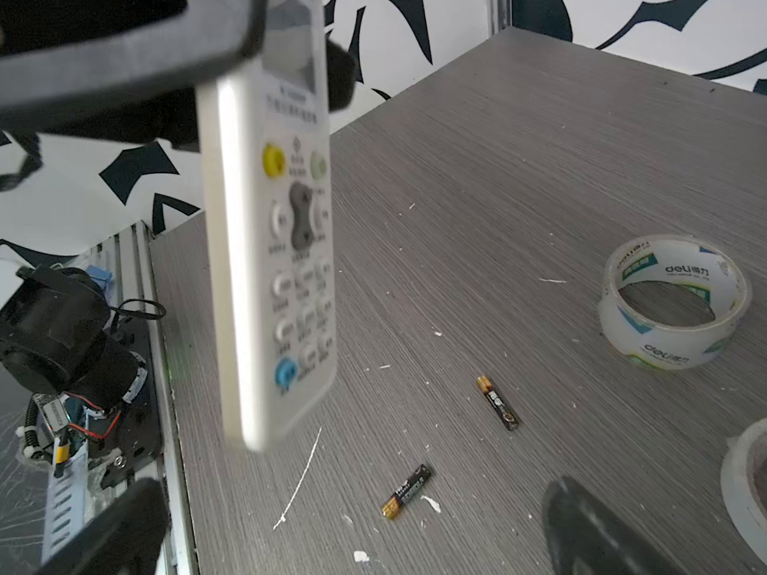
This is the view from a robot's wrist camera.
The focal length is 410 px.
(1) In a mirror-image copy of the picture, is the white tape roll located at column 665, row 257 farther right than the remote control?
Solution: No
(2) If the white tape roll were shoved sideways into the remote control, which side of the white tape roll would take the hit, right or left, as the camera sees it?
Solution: Left
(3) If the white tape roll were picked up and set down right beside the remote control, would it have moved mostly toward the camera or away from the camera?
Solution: Toward the camera
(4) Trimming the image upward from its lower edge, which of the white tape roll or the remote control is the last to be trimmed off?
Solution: The remote control
